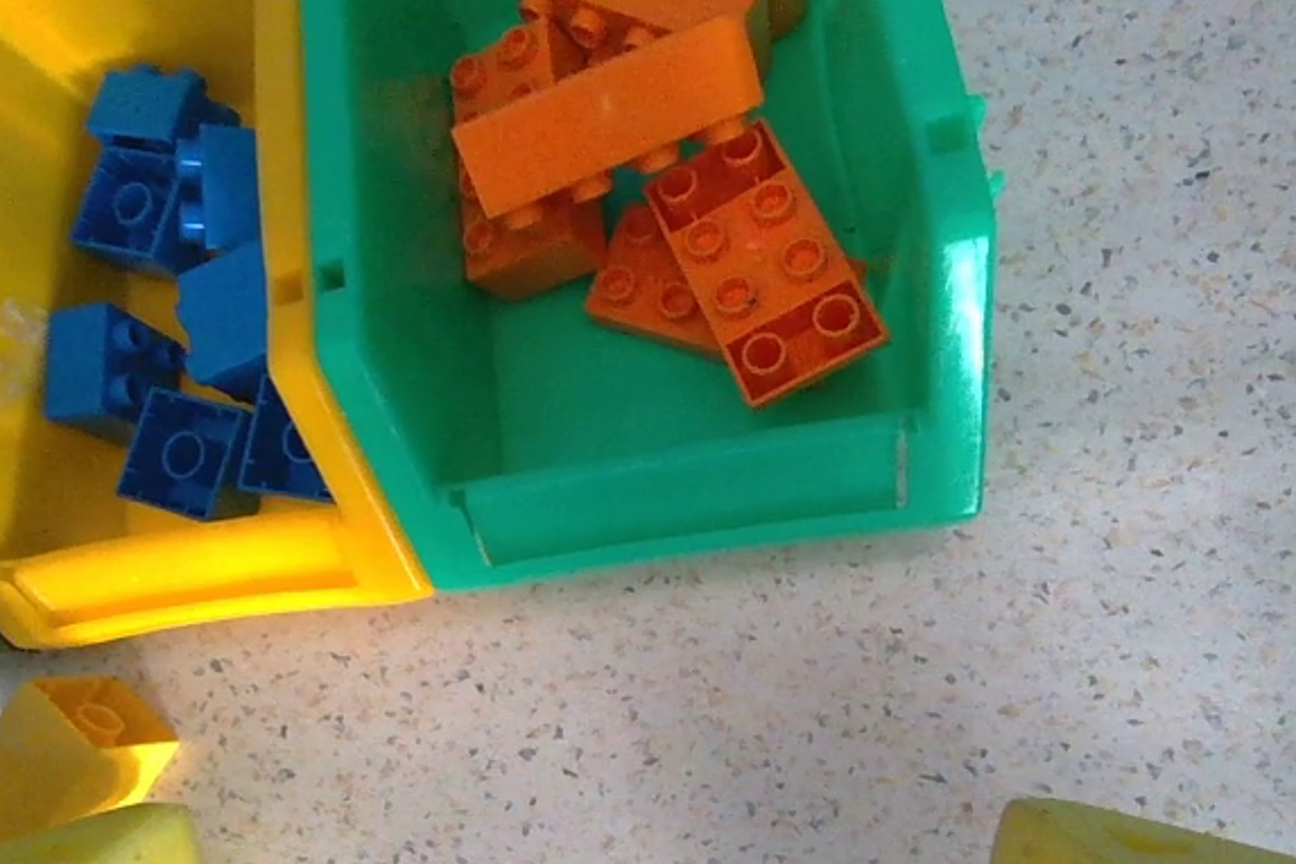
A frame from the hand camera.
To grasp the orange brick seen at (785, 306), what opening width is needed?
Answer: roughly 3.1 centimeters
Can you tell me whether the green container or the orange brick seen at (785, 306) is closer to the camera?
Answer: the orange brick
